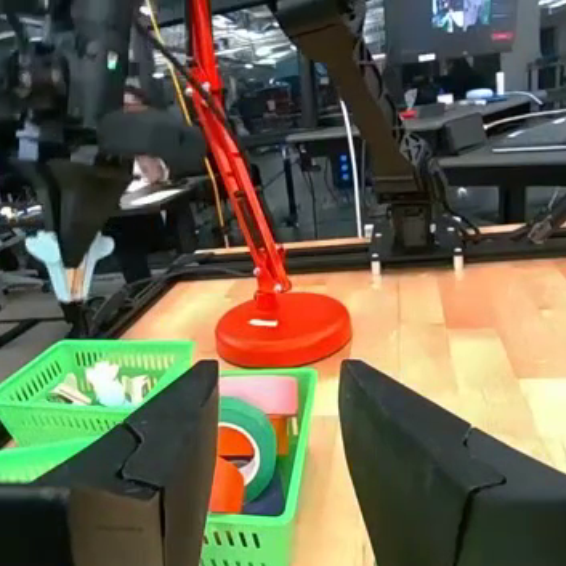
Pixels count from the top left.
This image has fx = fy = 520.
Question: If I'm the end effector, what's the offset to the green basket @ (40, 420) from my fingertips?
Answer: left: 16.4 cm, down: 18.6 cm and forward: 26.1 cm

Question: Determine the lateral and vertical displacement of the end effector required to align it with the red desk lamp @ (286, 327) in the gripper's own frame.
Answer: right: 4.8 cm and down: 16.6 cm

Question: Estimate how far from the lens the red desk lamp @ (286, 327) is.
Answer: approx. 54.4 cm

